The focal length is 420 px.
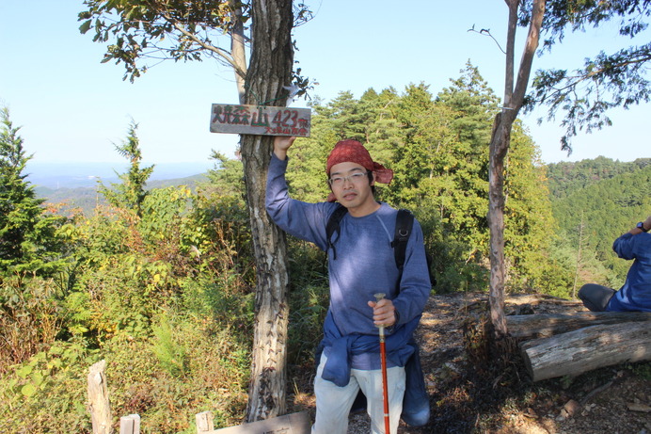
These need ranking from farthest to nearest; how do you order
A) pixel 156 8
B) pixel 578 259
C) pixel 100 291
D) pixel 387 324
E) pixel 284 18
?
pixel 578 259
pixel 100 291
pixel 156 8
pixel 284 18
pixel 387 324

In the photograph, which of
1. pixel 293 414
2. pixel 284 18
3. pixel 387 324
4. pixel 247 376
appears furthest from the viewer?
pixel 247 376

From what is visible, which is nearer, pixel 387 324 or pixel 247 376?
pixel 387 324

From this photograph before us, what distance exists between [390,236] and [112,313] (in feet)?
15.9

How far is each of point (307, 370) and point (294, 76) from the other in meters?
3.18

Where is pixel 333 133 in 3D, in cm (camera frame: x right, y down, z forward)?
(70, -736, 3675)

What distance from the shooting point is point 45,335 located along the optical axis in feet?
17.6

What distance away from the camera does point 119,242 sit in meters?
6.84

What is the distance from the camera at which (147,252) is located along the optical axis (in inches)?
235

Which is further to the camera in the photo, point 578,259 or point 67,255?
point 578,259

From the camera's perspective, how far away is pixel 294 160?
36.4 metres

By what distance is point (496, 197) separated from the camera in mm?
3807

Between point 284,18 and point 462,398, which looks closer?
point 284,18

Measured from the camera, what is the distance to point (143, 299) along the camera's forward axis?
5.80 meters

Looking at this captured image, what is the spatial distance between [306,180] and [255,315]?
93.2ft

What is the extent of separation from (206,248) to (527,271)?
23984mm

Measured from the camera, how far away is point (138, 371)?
443 centimetres

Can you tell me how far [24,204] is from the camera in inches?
293

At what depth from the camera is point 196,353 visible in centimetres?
440

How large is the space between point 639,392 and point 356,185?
10.9ft

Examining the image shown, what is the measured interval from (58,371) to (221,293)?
191 cm

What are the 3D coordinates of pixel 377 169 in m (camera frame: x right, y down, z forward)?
(0.30, -0.27, 2.40)

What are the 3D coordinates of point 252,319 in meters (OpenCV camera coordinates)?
(-0.83, 1.17, 4.78)
